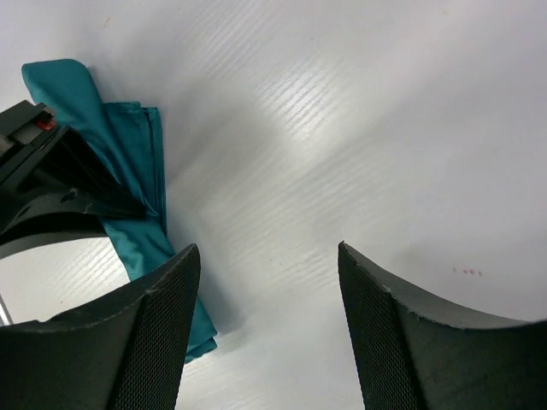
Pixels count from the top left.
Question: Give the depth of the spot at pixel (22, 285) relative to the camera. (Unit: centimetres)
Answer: 34.9

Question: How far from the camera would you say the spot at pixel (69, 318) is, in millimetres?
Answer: 75

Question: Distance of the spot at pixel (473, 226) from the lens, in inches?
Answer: 7.0

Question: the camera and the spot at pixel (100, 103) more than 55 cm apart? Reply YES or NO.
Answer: NO.

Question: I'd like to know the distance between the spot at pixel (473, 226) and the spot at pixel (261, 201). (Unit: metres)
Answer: 0.126

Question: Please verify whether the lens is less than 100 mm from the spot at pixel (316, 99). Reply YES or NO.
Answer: NO.

